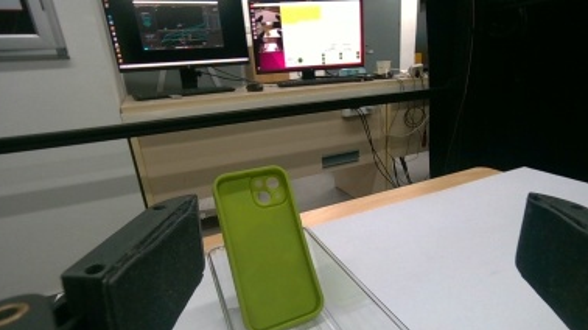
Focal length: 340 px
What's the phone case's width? 7.5 centimetres
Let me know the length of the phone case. 15.3 centimetres
